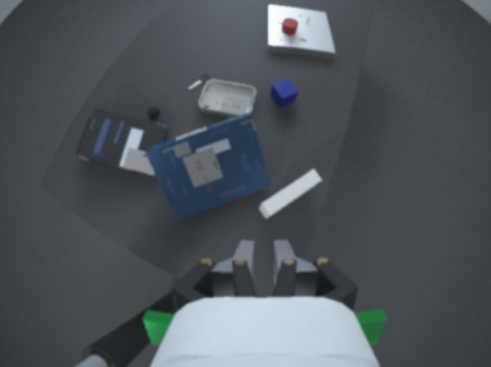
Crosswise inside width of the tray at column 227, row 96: 0.071m
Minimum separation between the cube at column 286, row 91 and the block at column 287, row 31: 0.114m
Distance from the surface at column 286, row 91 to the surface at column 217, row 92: 0.149m
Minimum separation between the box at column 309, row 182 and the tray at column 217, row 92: 0.167m
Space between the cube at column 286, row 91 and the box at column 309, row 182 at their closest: 0.158m
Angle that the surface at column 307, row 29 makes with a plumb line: 90 deg
